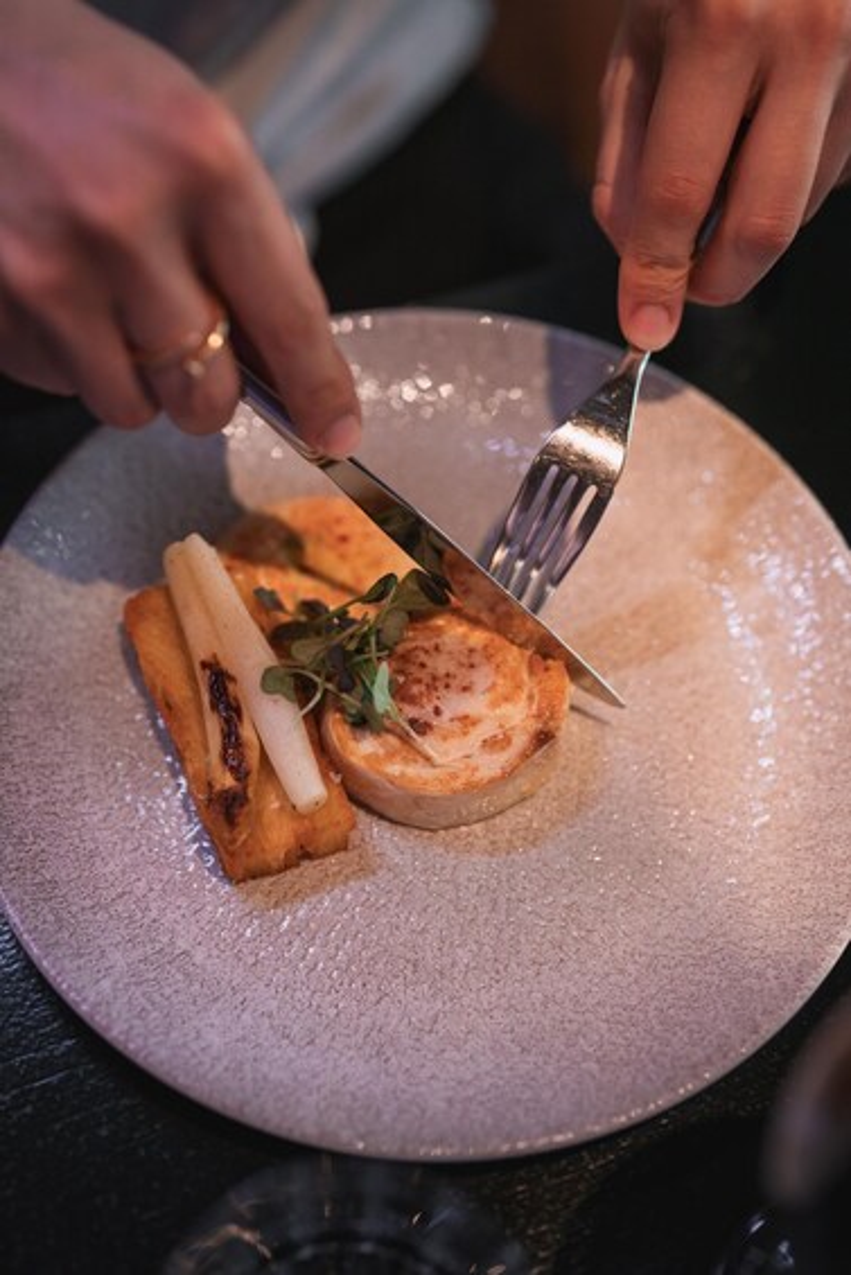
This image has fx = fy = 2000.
measured depth of the knife located at (430, 544) - 60.6 cm.
depth reading for the microgreen garnish located at (351, 648) - 59.5 cm.
camera-to-pixel (235, 836) distance - 56.4 cm.
